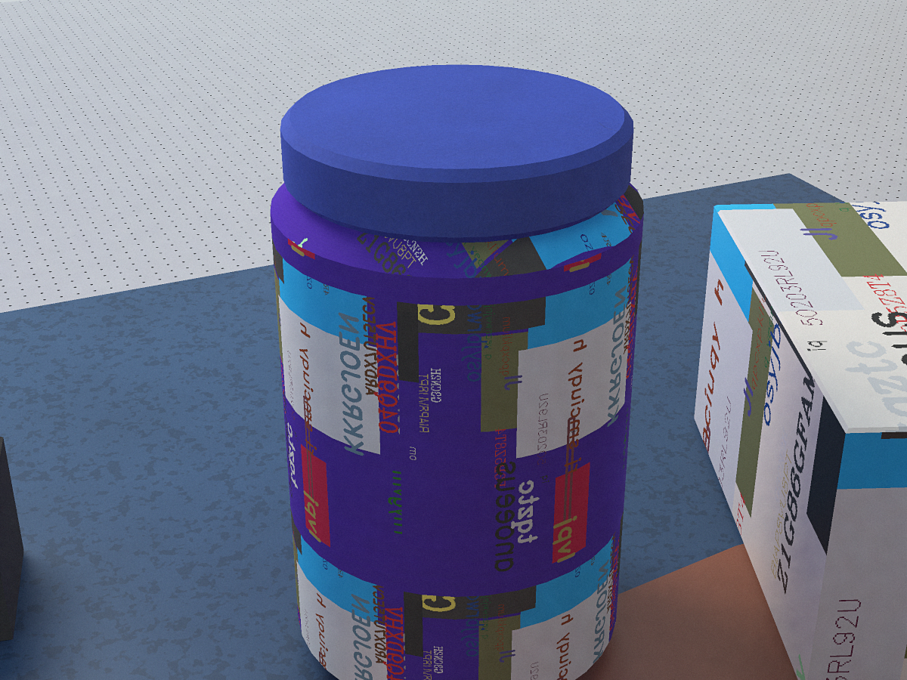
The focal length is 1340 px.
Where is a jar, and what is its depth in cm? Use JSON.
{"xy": [456, 369], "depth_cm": 26.4}
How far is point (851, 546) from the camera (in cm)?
29.7
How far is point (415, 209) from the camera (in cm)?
25.3
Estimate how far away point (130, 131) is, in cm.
318.9
